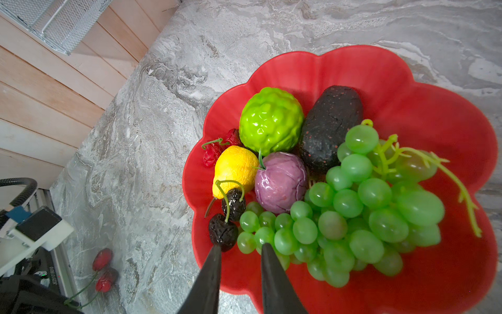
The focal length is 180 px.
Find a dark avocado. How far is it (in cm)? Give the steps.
Pixel: (331, 122)
Edges: (308, 166), (350, 87)
Size in pixels = √((350 − 308)² + (166 − 87)²) = 89 px
Physical size ≈ 8.3 cm
Depth = focal length × physical size / size in pixels = 180 × 8.3 / 89 = 16.8 cm
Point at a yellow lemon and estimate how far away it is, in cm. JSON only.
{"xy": [236, 165], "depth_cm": 18.6}
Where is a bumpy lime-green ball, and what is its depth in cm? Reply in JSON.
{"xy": [271, 119], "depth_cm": 16.6}
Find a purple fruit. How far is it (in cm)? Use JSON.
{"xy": [281, 182], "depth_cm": 15.6}
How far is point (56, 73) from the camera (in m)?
0.464
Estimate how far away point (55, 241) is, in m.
0.219
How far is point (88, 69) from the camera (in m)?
0.509
